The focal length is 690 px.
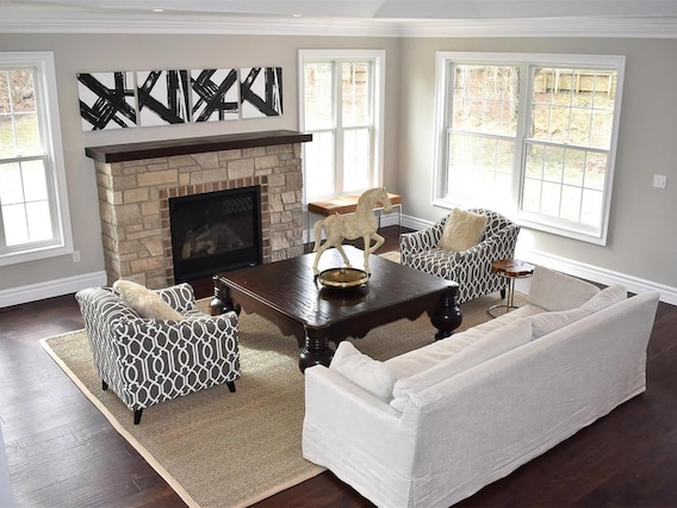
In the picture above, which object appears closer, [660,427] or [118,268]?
[660,427]

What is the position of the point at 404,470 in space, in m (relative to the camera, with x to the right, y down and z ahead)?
(0.34, 1.11, 3.55)

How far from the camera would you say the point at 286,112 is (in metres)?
8.20

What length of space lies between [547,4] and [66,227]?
16.3ft

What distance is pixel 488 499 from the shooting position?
3874mm

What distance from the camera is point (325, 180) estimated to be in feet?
29.3

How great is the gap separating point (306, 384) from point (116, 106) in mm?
4143

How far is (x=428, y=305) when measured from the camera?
557cm

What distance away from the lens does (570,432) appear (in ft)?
14.5

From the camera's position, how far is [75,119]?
22.2ft

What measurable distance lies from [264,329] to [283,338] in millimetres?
243

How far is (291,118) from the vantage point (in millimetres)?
8263

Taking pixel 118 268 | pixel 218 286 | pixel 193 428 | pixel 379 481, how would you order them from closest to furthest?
pixel 379 481 → pixel 193 428 → pixel 218 286 → pixel 118 268

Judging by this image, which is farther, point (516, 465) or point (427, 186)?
point (427, 186)

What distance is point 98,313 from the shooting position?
470 centimetres

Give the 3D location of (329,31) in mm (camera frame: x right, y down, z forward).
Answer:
(-105, -2624, 8207)

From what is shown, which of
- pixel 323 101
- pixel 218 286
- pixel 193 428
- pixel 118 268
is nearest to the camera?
pixel 193 428

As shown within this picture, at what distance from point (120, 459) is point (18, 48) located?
4.01 meters

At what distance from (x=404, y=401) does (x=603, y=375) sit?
1.74 m

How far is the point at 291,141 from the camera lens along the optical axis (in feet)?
25.5

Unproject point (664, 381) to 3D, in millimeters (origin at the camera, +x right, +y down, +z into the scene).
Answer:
(2488, 969, 5254)

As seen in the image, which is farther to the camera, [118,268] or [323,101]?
[323,101]

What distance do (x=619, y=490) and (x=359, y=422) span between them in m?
1.57
